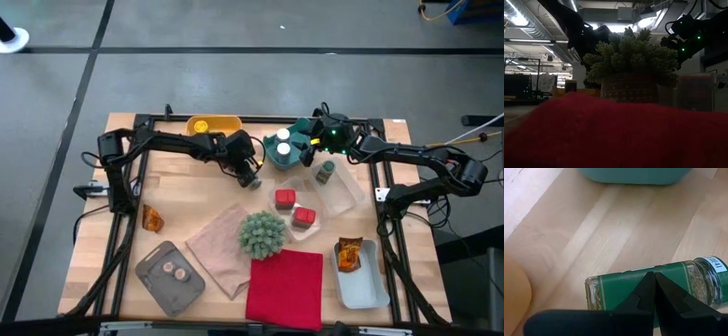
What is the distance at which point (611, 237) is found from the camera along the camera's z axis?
0.498ft

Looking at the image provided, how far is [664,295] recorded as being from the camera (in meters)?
0.073

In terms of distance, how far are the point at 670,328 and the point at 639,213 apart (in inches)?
4.52

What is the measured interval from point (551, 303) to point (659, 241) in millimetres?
112

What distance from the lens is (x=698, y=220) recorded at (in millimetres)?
156

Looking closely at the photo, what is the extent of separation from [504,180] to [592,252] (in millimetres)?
105

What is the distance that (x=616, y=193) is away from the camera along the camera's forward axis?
15.9 centimetres

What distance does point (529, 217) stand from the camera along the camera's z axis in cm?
15.3

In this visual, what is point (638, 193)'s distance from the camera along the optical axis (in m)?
0.159

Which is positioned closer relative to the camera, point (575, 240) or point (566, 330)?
point (566, 330)

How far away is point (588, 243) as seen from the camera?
0.494ft

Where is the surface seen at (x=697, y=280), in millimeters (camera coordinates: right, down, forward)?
(57, 20, 106)

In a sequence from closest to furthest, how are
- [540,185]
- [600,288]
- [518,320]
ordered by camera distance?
[600,288] → [518,320] → [540,185]

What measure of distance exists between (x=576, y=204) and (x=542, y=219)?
3.3 cm

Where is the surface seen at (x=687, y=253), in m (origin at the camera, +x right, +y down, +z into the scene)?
(0.071, 0.001, 0.151)

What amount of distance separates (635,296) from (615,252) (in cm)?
8.3

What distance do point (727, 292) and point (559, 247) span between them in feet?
0.463

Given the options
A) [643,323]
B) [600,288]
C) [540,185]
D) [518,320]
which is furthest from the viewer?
[540,185]

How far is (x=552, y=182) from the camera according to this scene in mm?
159

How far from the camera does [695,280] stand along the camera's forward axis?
10.5 centimetres

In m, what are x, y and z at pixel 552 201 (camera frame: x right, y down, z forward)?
(-0.058, -0.047, 0.156)

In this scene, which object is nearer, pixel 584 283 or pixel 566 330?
pixel 566 330

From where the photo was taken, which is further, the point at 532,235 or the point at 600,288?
the point at 532,235
